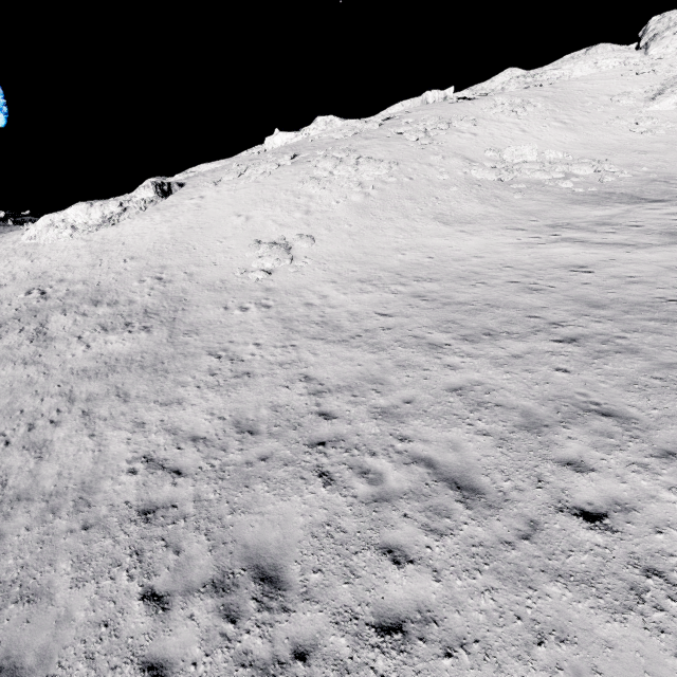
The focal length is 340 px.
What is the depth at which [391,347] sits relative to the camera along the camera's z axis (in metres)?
12.0

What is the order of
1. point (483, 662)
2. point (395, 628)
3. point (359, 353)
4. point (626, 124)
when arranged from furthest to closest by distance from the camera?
point (626, 124) > point (359, 353) > point (395, 628) > point (483, 662)

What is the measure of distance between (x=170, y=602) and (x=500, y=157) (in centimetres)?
3304

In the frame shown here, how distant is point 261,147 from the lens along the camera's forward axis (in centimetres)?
4606

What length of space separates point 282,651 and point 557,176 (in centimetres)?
2997

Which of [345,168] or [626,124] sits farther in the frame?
[626,124]

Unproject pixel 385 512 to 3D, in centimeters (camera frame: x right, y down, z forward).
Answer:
(94, 349, 679)

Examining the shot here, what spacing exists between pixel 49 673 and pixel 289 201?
26.5 meters

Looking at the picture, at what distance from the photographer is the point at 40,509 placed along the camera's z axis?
8406 mm

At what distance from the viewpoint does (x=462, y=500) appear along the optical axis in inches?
265

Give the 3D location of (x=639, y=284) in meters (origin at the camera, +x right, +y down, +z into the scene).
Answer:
(11.11, -2.01, 12.49)

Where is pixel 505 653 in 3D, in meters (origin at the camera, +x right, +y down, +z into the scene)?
(2.33, 4.39, 4.73)

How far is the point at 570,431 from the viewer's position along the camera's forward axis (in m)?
7.68

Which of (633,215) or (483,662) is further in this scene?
(633,215)

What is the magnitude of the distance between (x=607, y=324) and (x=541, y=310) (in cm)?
198

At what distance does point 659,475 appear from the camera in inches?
256

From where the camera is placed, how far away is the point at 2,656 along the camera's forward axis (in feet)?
18.8

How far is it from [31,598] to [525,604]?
8904mm

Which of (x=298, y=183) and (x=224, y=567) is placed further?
(x=298, y=183)

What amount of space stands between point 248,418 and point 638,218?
71.3ft

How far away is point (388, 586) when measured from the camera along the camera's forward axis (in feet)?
18.6

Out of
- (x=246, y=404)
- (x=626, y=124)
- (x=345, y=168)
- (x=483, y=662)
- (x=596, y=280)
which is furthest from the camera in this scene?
(x=626, y=124)

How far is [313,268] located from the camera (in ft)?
63.1
